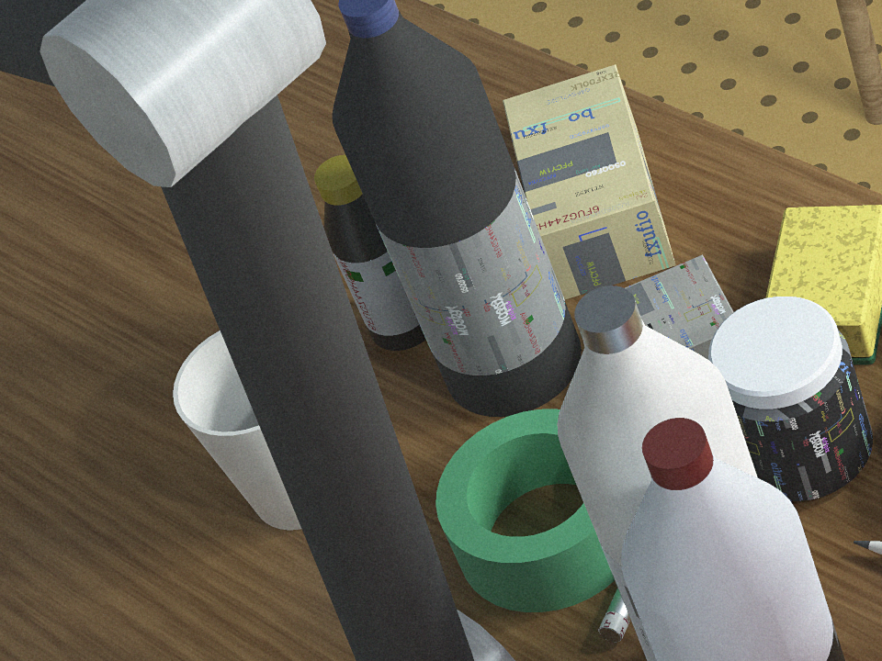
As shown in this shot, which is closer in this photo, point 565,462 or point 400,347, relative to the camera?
point 565,462

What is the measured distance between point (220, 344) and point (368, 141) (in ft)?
0.633

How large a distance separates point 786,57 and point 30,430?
4.669ft

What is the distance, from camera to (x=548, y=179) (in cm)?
184.4

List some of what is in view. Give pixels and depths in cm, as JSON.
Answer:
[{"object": "box", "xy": [588, 182], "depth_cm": 183.2}, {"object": "jar", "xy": [794, 395], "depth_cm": 162.6}]

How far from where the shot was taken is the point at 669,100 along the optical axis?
3145 mm

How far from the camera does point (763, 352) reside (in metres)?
1.646

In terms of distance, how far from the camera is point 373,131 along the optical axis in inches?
64.59

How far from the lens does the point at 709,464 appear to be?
133.9cm

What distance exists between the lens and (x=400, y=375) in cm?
185.4

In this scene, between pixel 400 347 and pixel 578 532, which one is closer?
pixel 578 532

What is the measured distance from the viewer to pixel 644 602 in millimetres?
1380

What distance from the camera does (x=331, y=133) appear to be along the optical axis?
202.6 centimetres

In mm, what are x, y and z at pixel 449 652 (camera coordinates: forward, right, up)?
(1469, 4, -161)

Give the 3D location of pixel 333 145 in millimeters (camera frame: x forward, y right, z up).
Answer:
(2017, -74, 127)

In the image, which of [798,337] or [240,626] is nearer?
[798,337]

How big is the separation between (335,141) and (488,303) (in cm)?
32.5

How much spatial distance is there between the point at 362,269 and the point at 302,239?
1.995 feet
